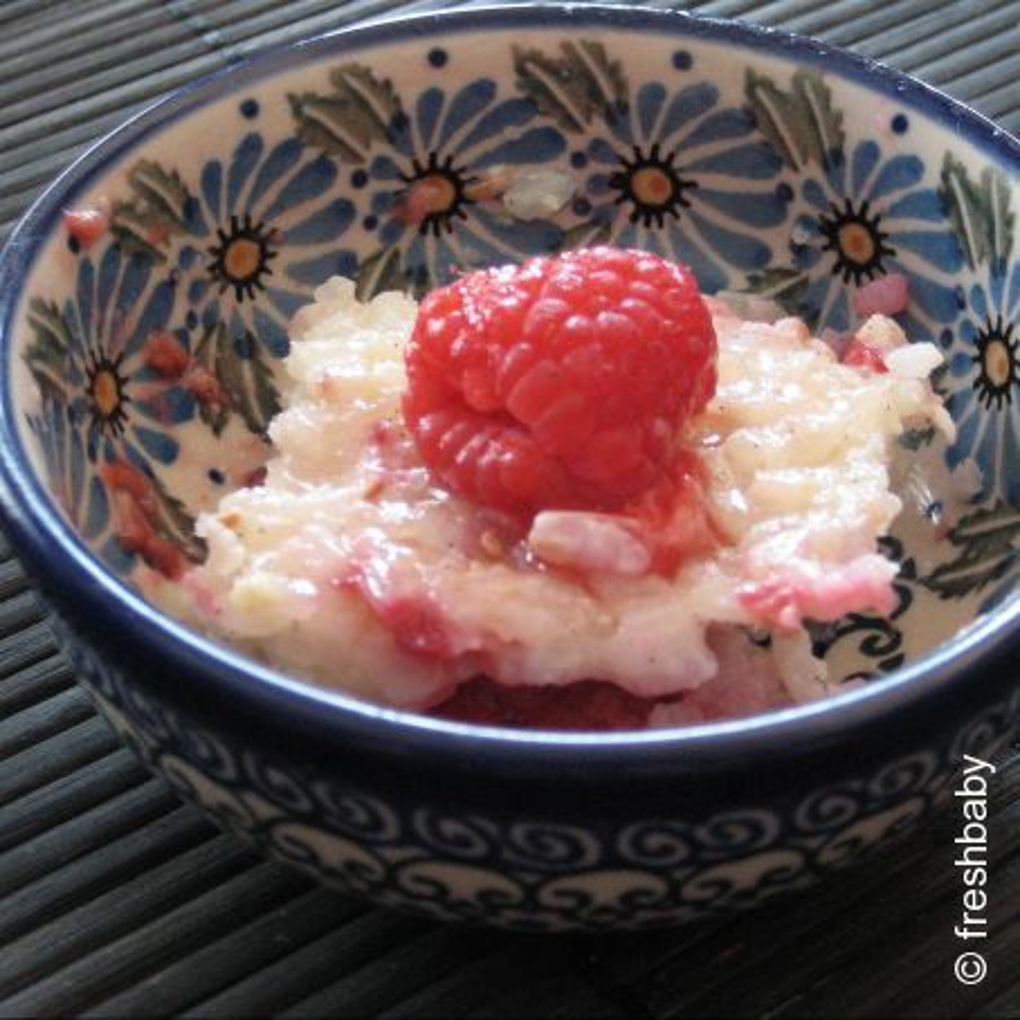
Weighing the point at 183,452 against the red raspberry at 558,378 for camera distance, the nearer is the red raspberry at 558,378.
The camera's distance to the point at 183,115 comes out to 0.203 metres.
From where the picture was taken, the point at 603,160 is about 0.220 metres away.
The point at 401,82 sits 0.214 metres from the camera.
